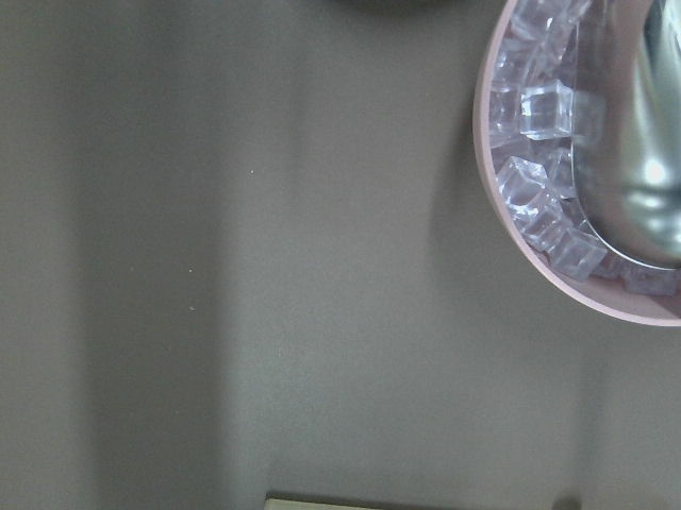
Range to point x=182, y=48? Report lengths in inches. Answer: Approximately 11.4 inches.
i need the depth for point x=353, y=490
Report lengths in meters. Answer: Approximately 0.351 meters.
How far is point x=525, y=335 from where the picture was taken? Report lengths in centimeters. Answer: Approximately 33.2 centimeters.
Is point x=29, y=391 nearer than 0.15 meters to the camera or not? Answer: No.
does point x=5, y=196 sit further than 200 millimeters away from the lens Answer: Yes.
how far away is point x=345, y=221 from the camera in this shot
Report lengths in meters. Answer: Approximately 0.312 meters.
